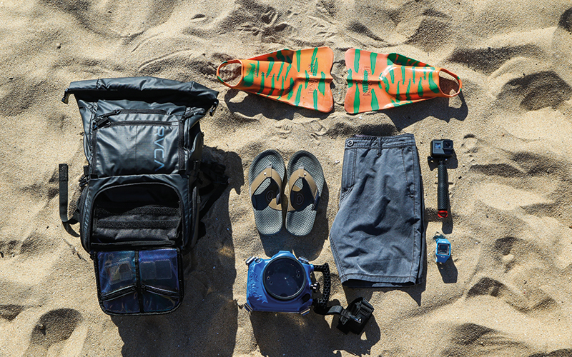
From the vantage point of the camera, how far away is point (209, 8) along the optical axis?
10.9 feet

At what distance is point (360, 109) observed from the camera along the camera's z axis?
3.22 meters

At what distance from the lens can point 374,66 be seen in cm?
327

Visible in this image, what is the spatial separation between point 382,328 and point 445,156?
1.55 metres

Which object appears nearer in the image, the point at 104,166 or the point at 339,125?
the point at 104,166

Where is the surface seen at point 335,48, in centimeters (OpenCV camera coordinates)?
(45, -118, 329)

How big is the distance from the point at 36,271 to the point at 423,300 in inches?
128

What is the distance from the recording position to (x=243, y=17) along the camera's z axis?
10.9ft

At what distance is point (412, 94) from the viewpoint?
3.21 metres

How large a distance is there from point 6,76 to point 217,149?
200cm

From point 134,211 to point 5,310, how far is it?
4.79ft

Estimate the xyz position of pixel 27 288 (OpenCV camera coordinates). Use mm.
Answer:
(-2156, 922, 3047)

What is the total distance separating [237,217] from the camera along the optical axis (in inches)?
125

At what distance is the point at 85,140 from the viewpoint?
9.21 ft

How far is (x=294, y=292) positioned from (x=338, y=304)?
1.60 feet

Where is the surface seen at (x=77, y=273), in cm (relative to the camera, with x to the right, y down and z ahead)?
(-177, 80, 310)

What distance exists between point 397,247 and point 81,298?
2698 mm

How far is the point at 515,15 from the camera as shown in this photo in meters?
3.22

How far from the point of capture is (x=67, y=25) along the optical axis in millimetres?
3305
